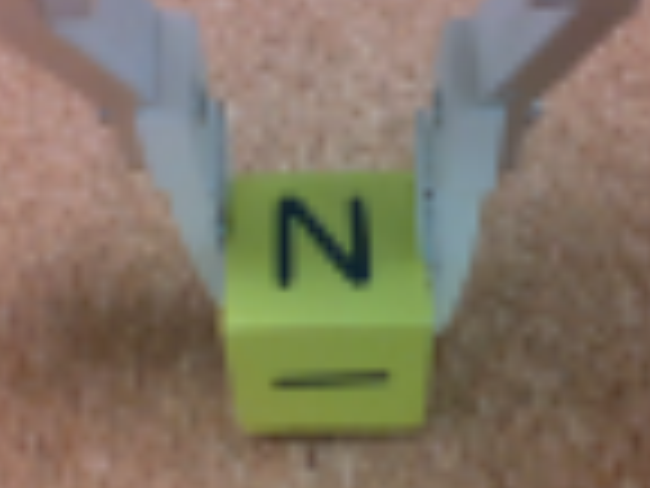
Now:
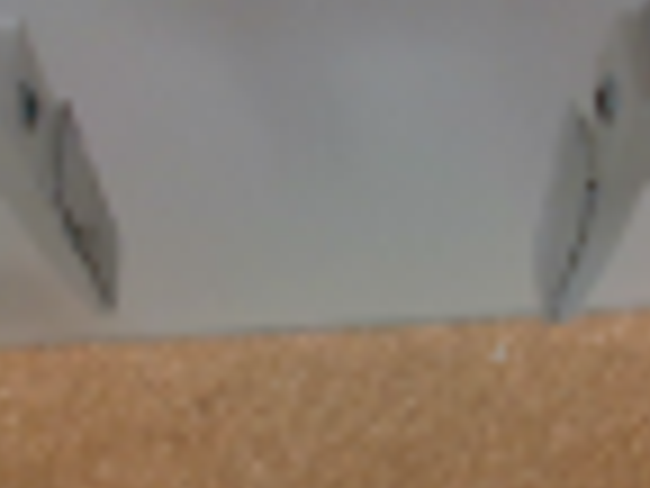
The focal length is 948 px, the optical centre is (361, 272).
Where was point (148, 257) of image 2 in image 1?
out of view
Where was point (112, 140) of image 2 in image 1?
out of view
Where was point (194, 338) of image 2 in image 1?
out of view
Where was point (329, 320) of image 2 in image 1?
out of view
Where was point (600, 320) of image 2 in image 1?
out of view
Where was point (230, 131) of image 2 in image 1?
out of view
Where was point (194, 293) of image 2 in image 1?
out of view
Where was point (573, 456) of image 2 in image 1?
out of view
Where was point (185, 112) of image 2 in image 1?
out of view
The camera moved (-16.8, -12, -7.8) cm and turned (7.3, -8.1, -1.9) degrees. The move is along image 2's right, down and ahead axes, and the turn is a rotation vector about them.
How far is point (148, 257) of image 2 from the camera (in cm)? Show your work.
Match in image 1: out of view, so can't triangulate
Depth: about 39.3 cm
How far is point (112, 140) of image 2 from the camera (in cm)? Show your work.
Match in image 1: out of view, so can't triangulate
Depth: about 35.0 cm
